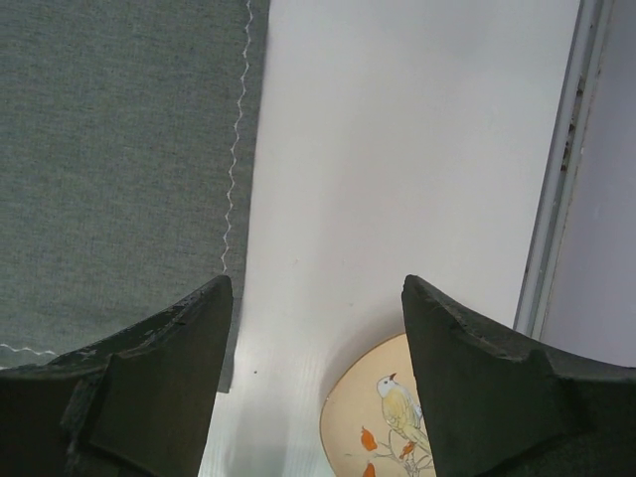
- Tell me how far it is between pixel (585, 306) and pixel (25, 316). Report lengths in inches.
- 22 in
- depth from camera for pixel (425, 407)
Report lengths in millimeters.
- 119 mm
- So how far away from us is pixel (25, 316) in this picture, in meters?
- 0.39 m
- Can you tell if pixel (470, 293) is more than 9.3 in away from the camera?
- yep
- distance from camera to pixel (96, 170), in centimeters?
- 38 cm
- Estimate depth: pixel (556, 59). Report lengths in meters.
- 0.39 m
